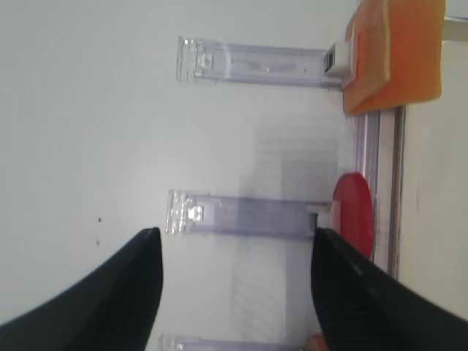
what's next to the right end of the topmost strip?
An orange piece is next to the right end of the topmost strip.
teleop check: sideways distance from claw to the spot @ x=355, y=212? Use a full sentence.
Seen from the wrist camera, the spot @ x=355, y=212 is offset from the fingertips by 88 mm to the right.
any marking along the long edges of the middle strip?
Yes, there are rows of small dark marks spaced along its edges.
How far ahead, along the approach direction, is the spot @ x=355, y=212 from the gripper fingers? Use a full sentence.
The approach depth from the fingertips to the spot @ x=355, y=212 is about 126 mm.
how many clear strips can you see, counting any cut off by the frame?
Three clear strips are visible, with the bottom one partly cut off.
